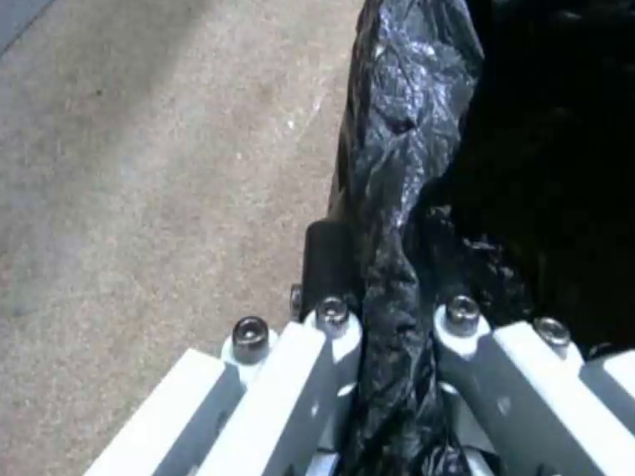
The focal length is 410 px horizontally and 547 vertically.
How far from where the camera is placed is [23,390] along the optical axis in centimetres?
32.3

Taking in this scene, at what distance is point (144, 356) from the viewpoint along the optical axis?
33.7 centimetres

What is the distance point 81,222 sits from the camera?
1.191ft

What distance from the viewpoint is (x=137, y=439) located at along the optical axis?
6.5cm

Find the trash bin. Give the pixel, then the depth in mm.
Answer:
(409, 124), 108 mm

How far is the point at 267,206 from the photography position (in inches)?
15.07

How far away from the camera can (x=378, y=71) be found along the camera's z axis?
111mm

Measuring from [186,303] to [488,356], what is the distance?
12.09 inches

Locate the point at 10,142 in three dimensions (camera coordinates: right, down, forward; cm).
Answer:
(-27.7, -6.5, 37.5)

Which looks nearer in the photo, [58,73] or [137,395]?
[137,395]

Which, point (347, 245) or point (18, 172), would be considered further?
point (18, 172)

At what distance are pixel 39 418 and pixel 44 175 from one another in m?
0.156

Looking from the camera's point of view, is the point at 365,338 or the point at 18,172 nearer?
the point at 365,338

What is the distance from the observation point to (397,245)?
0.098 meters

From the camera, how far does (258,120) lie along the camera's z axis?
0.407 m

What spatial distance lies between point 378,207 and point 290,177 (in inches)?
11.63

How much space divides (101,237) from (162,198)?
0.056 metres

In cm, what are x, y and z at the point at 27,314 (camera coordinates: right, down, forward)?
(-23.3, 4.6, 33.8)
